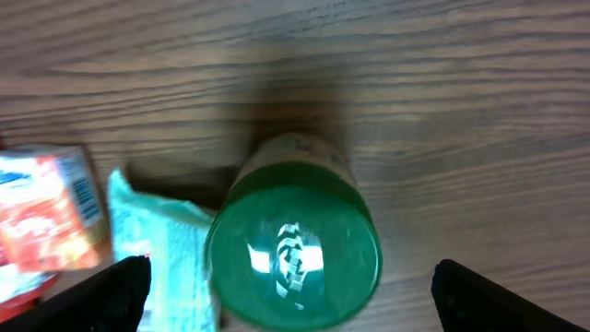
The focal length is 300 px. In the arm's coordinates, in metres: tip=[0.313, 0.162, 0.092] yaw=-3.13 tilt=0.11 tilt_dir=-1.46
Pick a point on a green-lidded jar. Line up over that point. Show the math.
Green-lidded jar: pixel (293, 254)
Going straight down, the gripper lands at: (292, 250)
Error right in the picture ≈ 0.000 m
Error up in the picture ≈ -0.002 m
Picture right, in the arm's axes = (cos(yaw), sin(yaw)) = (cos(-3.13), sin(-3.13)) = (-1.000, -0.012)
Picture up, in the arm's axes = (-sin(yaw), cos(yaw)) = (0.012, -1.000)
Move = error right * picture right + error up * picture up = 0.000 * (-1.000, -0.012) + (-0.002) * (0.012, -1.000) = (0.000, 0.002) m
New position = tip + move = (0.313, 0.162) + (0.000, 0.002) = (0.313, 0.164) m
Distance to move = sqrt(0.000^2 + 0.002^2) = 0.002 m
Already lined up (within 0.02 m)? 0.002 < 0.02, so yes
